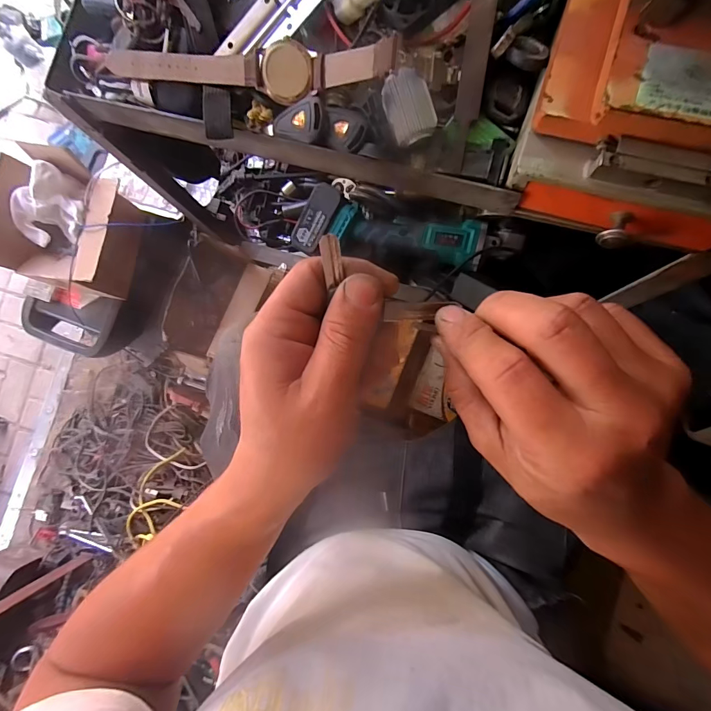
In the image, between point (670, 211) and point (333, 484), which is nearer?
point (670, 211)

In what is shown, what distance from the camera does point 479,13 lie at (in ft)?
0.816

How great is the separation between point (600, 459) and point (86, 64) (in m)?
0.443

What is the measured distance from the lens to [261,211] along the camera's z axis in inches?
29.78

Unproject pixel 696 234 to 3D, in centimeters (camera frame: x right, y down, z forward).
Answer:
(22.7, -8.1, 24.9)

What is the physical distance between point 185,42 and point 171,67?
2.2 cm

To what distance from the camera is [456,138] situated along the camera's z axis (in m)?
0.268

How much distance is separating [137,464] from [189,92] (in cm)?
78.9

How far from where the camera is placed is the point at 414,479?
16.93 inches

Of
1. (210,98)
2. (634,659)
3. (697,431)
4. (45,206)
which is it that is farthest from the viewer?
(634,659)

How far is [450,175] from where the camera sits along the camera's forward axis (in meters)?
0.269

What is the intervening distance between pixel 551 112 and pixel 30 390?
1.518m

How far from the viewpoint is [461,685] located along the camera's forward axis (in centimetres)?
19.6

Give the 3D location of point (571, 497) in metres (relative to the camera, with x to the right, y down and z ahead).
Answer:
(0.079, 0.052, 0.136)

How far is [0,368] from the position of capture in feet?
4.025

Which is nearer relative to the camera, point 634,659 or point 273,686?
point 273,686

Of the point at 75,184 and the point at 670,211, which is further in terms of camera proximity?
the point at 75,184

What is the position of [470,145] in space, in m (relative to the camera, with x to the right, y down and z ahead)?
(0.082, -0.149, 0.265)

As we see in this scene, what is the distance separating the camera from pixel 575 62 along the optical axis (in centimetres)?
22.7

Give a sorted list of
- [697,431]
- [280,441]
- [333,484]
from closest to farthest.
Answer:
[280,441]
[333,484]
[697,431]

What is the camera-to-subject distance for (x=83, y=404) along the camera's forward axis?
84.1cm

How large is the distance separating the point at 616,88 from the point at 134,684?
46.9 centimetres

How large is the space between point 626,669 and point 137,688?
33.36 inches
